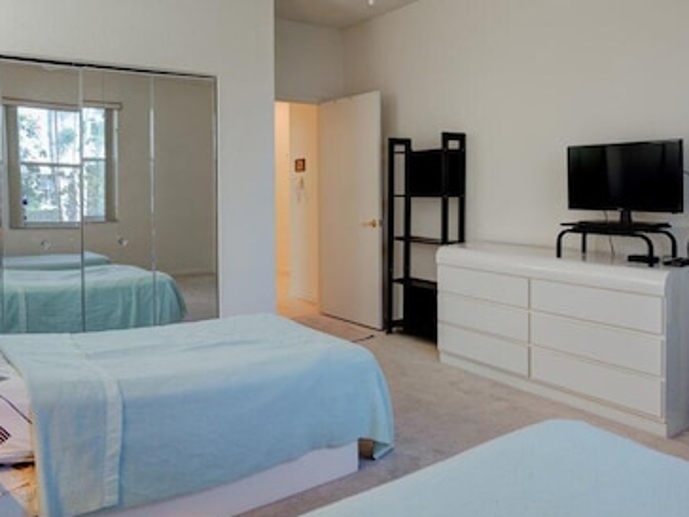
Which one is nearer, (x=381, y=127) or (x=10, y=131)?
(x=10, y=131)

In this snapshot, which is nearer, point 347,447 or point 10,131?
point 347,447

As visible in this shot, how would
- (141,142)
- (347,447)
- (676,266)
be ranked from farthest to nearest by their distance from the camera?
(141,142) > (676,266) > (347,447)

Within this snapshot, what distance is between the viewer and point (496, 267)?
3.94m

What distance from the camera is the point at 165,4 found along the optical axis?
3908 mm

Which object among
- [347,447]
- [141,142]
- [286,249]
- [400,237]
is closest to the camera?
[347,447]

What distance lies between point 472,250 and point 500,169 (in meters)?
0.82

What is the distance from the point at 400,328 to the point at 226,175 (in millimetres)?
2190

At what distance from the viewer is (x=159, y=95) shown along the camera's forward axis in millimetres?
3970

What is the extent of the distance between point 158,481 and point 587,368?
8.23 feet

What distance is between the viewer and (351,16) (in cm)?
541

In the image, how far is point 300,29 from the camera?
5.61 metres

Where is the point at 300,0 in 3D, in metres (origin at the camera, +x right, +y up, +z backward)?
(-0.39, 2.26, -4.92)

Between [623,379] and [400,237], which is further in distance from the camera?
[400,237]

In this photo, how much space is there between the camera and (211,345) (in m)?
2.74

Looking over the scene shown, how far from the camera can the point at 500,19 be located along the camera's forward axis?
173 inches

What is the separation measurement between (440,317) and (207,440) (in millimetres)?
2505

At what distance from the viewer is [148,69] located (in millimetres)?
3897

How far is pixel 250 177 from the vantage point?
14.4 feet

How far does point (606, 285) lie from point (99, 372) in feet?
8.80

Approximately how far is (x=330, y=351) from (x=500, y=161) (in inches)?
99.6

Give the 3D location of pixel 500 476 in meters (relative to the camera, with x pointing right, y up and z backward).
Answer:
(0.38, -0.54, -1.53)

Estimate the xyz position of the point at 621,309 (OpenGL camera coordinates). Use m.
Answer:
(1.51, -0.27, -3.33)
